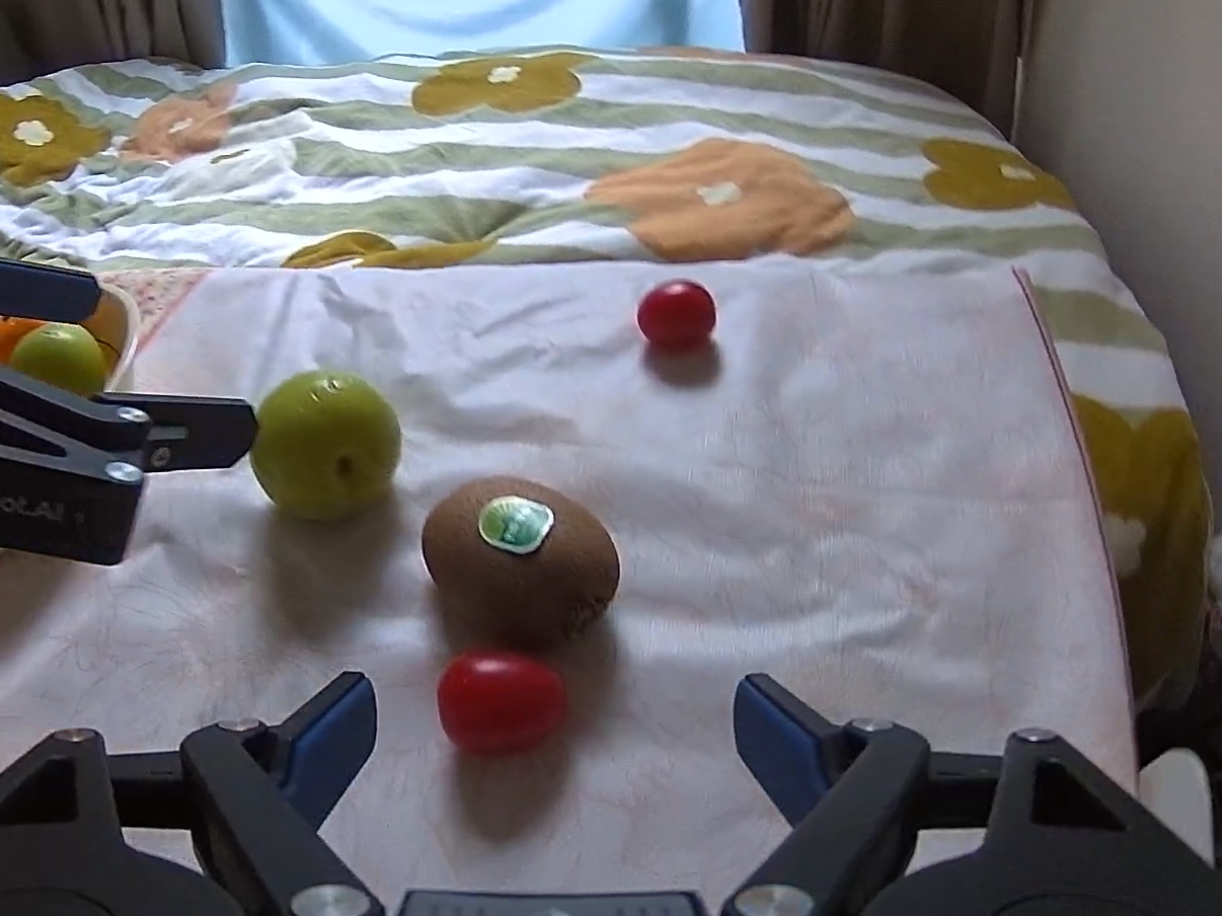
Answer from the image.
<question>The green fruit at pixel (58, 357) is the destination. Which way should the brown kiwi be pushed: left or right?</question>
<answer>left</answer>
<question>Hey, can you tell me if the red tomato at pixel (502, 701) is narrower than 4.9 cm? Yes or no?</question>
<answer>Yes</answer>
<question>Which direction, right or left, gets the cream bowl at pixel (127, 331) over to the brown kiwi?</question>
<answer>right</answer>
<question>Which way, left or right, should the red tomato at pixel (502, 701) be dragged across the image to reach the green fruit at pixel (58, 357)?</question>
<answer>left</answer>
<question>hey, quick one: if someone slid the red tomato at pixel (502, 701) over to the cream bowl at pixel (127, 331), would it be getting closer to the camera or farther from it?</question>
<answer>farther</answer>
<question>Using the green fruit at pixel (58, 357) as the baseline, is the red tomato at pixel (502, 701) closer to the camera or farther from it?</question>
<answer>closer</answer>
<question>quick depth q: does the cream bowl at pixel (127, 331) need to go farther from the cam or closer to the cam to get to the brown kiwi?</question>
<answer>closer</answer>
